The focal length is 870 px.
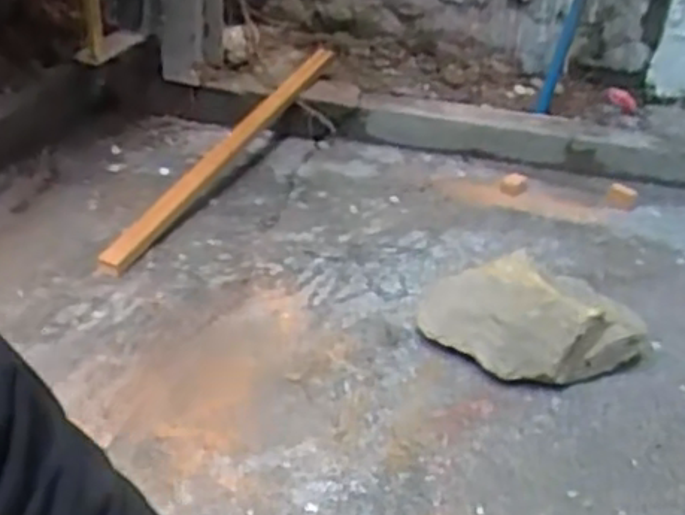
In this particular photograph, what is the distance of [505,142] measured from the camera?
1396 millimetres

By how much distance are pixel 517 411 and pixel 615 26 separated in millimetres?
898

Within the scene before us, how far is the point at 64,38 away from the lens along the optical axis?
60.33 inches

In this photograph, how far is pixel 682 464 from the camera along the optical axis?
31.99 inches

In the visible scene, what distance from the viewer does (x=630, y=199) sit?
1281 millimetres

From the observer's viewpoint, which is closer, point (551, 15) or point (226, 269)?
point (226, 269)

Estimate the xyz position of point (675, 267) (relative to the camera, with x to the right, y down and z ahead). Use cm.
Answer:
(42.8, 1.4, 114.2)

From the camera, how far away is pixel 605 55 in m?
1.539

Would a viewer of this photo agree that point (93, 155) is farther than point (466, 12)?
No

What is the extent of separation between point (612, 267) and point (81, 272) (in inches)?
26.27

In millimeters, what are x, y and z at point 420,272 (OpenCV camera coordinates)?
(97, 19, 1098)

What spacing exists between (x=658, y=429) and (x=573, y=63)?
858mm

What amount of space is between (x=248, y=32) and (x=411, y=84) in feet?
1.186

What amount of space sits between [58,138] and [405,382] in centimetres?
79.0

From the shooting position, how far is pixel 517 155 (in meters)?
1.389

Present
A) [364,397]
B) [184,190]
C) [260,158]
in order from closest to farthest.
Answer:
[364,397]
[184,190]
[260,158]

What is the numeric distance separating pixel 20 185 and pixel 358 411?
701 mm

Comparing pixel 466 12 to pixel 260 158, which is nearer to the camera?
pixel 260 158

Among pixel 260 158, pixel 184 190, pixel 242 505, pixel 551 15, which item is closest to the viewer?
pixel 242 505

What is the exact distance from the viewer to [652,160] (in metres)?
1.338

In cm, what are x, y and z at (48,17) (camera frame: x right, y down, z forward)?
(-52.4, -42.8, 155.3)

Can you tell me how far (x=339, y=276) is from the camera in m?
1.053

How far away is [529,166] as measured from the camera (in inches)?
54.15
